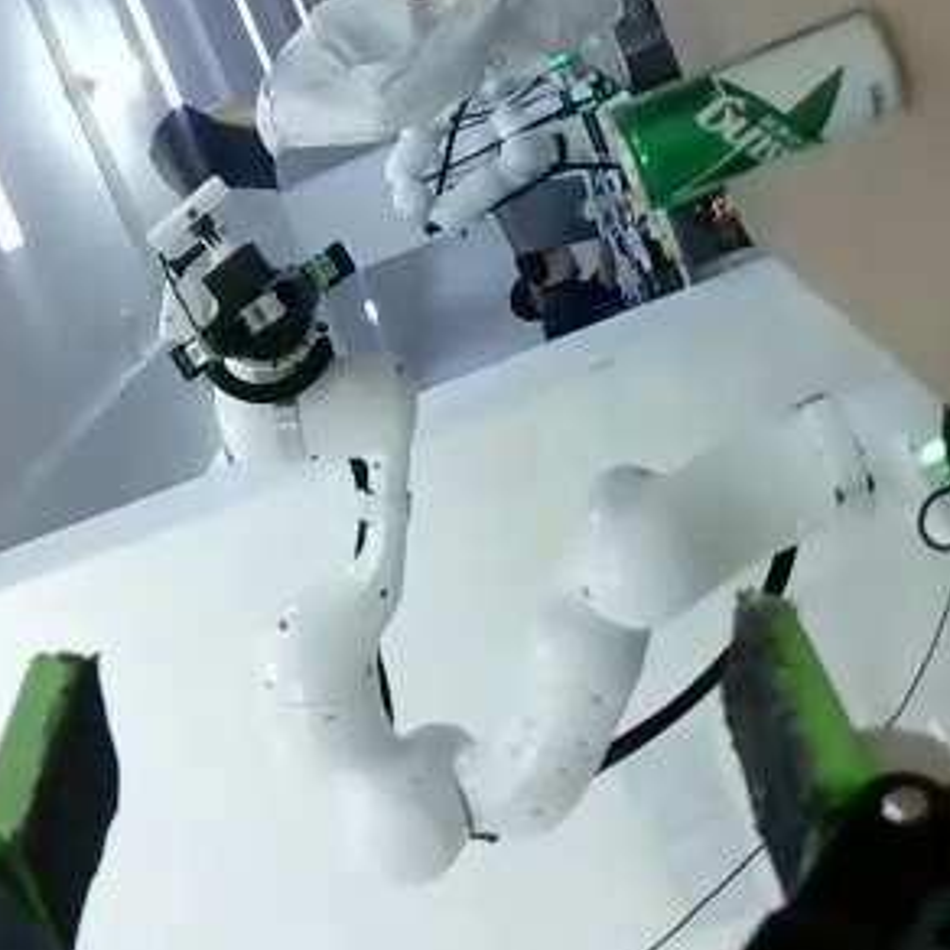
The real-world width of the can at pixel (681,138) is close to 1.8 in.
